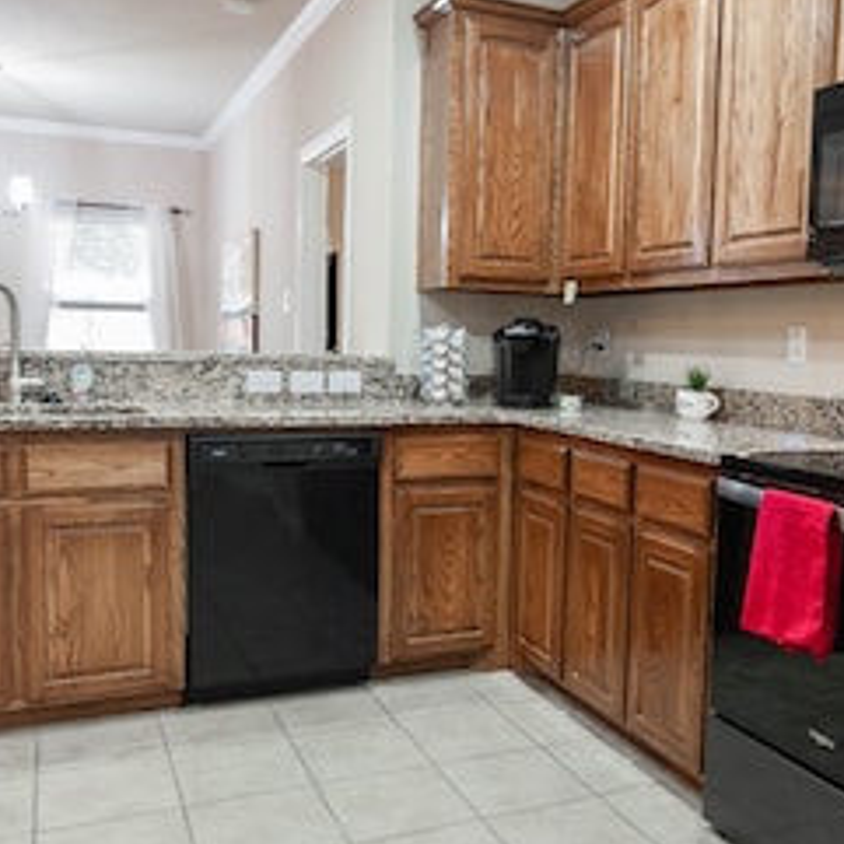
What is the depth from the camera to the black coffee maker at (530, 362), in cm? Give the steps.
Edges: (526, 316), (526, 408)
True span across the view ≈ 34.3 cm
Span in the image = 408 - 316 = 92 px
Focal length ≈ 970 px
Distance = focal length * true span / span in the image = 970 * 34.3 / 92 = 361.6 cm
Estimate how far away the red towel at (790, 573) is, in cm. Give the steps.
Edges: (807, 495), (783, 648)
True span across the view ≈ 31.8 cm
Span in the image = sqrt((807 - 783)^2 + (648 - 495)^2) = 155 px
Distance = focal length * true span / span in the image = 970 * 31.8 / 155 = 199.0 cm
